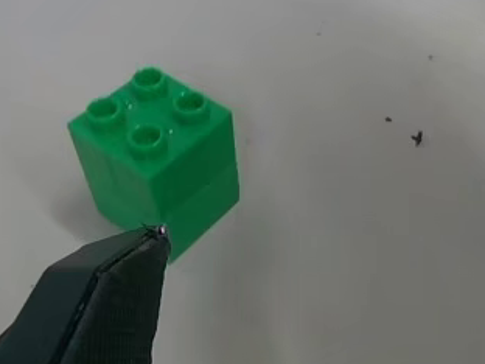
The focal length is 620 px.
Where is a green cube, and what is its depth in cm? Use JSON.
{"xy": [156, 148], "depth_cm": 16.0}
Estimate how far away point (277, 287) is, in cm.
18.3
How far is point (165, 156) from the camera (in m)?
0.16
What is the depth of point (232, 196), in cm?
19.6
